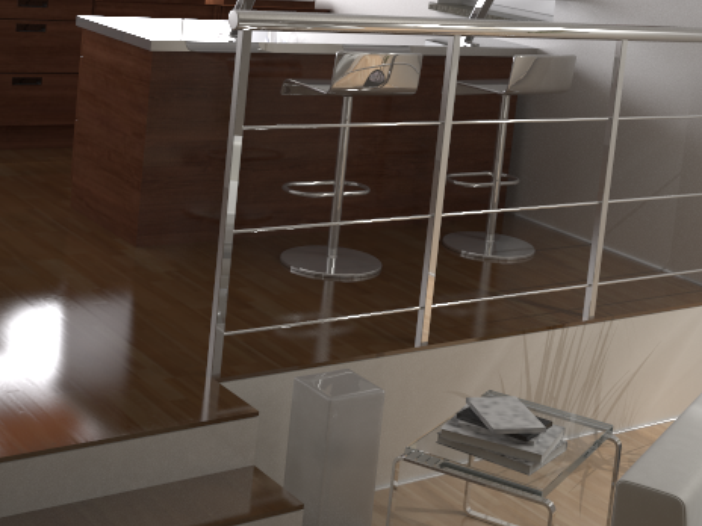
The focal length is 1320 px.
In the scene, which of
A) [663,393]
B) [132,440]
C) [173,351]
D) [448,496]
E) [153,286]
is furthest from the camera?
[663,393]

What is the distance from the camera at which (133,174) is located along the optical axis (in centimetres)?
506

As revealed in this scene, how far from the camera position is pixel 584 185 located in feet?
19.0

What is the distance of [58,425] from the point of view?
3486mm

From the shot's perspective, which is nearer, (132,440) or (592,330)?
(132,440)

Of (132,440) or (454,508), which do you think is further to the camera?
(454,508)

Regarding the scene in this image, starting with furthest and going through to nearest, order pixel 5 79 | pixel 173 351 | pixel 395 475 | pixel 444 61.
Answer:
1. pixel 5 79
2. pixel 444 61
3. pixel 173 351
4. pixel 395 475

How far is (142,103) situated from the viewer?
4.97 m

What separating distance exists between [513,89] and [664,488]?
235cm

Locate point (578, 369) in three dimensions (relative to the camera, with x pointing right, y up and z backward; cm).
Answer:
(81, -37, -477)

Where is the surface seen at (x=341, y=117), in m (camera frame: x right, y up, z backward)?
(-0.04, 0.55, -4.96)

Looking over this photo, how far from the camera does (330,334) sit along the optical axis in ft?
14.2

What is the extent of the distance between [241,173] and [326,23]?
5.18 ft

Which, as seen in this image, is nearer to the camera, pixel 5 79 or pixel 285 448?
pixel 285 448

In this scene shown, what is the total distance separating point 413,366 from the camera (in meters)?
4.31

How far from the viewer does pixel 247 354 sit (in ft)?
13.4

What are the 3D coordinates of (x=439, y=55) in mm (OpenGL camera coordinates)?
(379, 889, -5637)

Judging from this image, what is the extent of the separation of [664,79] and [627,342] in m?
1.17

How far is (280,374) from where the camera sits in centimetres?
401

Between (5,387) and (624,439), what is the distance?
2297 millimetres

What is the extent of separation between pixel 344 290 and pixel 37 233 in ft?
4.04

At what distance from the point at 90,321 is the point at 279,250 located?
1.14 m

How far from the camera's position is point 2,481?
330cm
